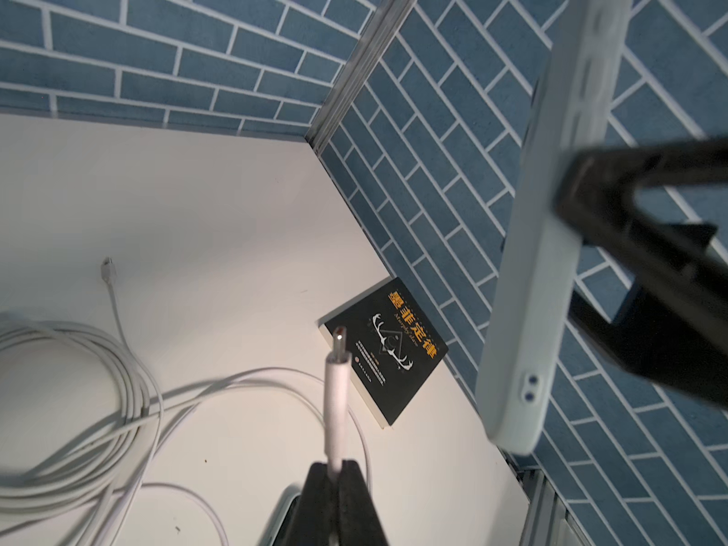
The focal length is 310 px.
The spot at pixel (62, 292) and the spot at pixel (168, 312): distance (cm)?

I get 8.2 centimetres.

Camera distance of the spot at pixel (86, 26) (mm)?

Its depth is about 304 millimetres.

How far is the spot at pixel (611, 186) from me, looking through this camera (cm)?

It's about 8.2 centimetres away.

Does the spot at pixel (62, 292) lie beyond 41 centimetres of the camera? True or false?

false

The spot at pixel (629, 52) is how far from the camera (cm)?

The depth is 39.4 centimetres.

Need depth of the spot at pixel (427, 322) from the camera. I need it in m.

It's roughly 0.527 metres from the lens.

